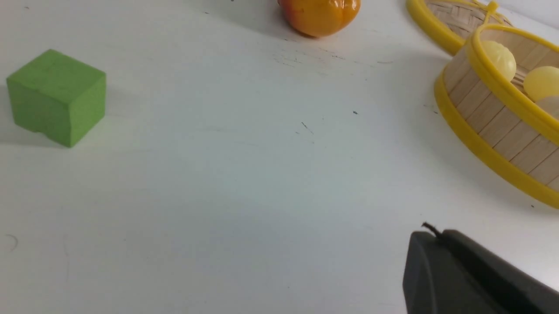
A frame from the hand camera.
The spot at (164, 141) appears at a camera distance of 10.1 inches.
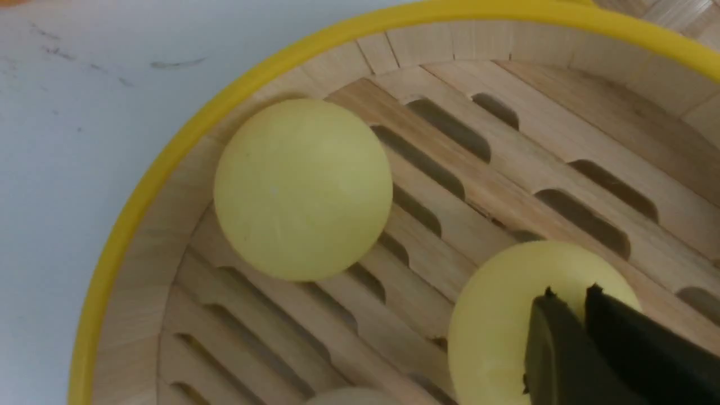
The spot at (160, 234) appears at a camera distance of 6.5 inches.
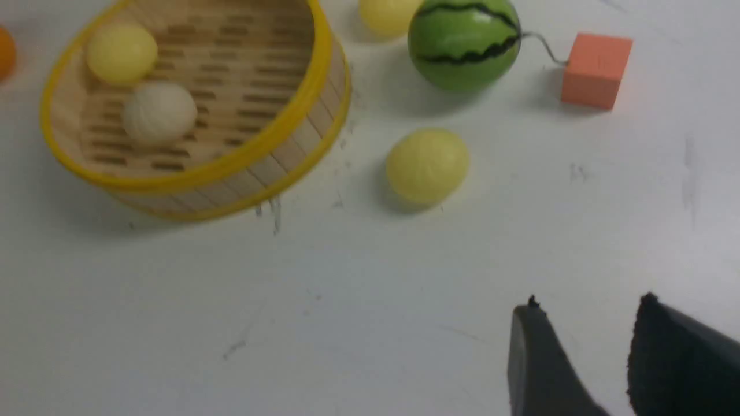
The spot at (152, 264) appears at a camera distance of 15.1 inches.
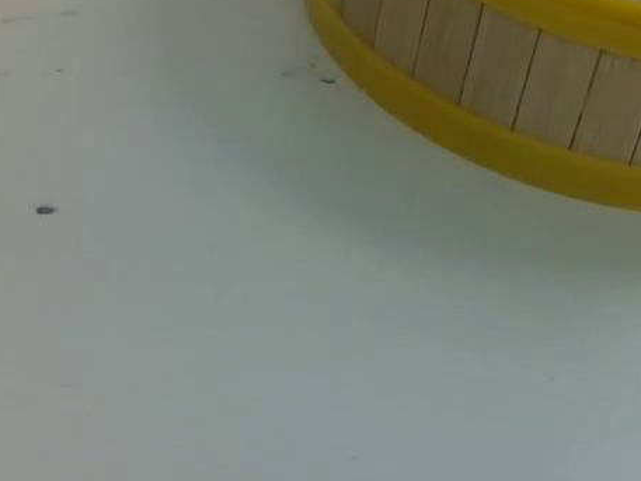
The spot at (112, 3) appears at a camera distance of 16.6 inches.
